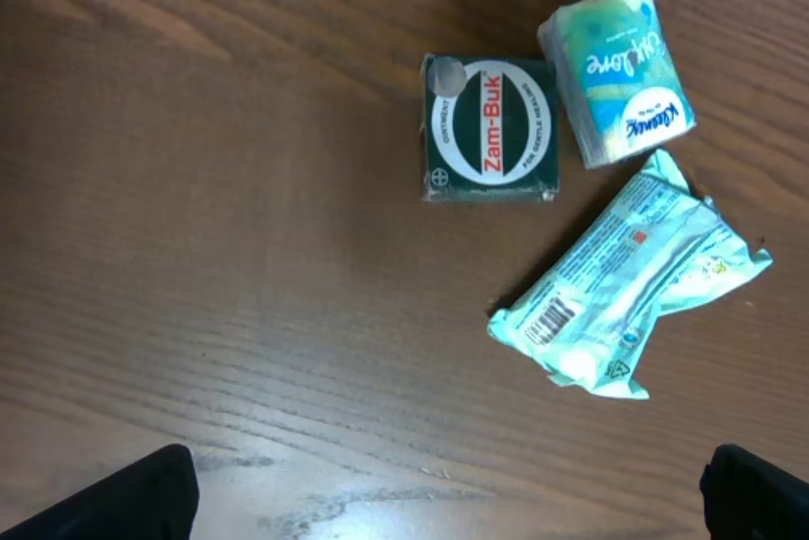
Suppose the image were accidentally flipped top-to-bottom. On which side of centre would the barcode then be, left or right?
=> right
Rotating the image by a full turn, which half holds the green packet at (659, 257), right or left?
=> right
